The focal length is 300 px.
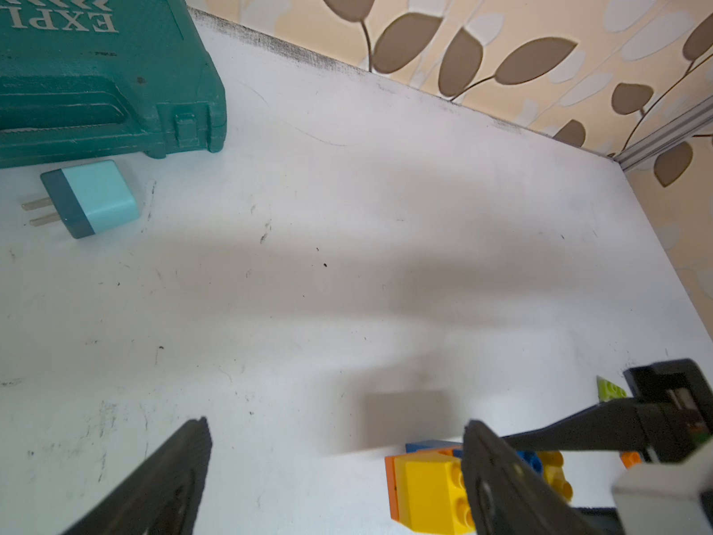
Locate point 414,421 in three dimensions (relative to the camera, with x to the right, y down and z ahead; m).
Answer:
(0.049, 0.127, 0.266)

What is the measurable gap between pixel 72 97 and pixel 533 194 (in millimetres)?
571

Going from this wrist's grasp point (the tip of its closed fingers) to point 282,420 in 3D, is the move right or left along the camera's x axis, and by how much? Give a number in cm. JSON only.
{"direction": "left", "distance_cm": 4.9}

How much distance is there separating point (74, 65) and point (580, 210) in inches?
26.92

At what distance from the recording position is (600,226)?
0.554 meters

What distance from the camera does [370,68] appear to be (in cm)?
45.2

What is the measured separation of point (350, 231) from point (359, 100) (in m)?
0.193

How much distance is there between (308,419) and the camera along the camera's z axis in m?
0.228

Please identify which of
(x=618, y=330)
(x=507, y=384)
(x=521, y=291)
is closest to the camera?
(x=507, y=384)

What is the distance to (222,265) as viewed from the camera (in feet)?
0.789

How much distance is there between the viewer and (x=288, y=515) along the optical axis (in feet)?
0.659

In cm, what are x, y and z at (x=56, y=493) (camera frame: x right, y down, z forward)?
(-16.8, 11.8, 15.5)

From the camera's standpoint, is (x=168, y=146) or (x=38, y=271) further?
(x=168, y=146)

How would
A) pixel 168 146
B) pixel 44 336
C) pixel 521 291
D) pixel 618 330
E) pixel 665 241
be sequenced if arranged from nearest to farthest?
1. pixel 44 336
2. pixel 168 146
3. pixel 521 291
4. pixel 618 330
5. pixel 665 241

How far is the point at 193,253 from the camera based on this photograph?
234 mm

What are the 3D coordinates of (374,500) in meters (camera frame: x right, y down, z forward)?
(0.013, 0.166, 0.229)

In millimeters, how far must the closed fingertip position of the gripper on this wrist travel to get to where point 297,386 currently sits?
149

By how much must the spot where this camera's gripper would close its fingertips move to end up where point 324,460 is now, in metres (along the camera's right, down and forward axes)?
(-0.018, 0.085, 0.128)

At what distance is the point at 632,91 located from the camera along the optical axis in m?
0.584

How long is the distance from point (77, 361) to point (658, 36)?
0.818m

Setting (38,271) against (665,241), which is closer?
(38,271)

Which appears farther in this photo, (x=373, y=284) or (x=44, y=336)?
(x=373, y=284)

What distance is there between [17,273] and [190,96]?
0.165m

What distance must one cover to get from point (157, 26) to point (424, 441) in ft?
1.302

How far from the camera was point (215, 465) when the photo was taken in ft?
0.631

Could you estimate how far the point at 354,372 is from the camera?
0.258m

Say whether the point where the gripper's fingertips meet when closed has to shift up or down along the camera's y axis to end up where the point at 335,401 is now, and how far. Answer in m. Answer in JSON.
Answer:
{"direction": "down", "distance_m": 0.051}
